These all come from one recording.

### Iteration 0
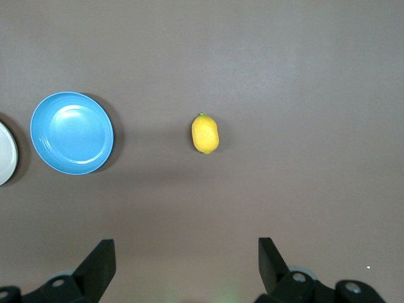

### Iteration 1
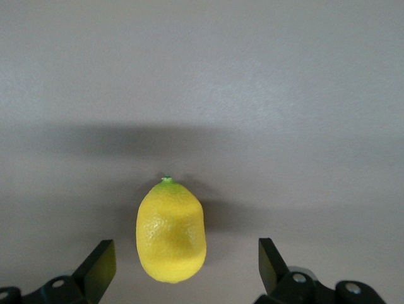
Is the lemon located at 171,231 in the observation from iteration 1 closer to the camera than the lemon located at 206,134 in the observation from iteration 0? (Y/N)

Y

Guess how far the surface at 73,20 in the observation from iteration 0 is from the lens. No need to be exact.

543 millimetres

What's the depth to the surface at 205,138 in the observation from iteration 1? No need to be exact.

231 millimetres

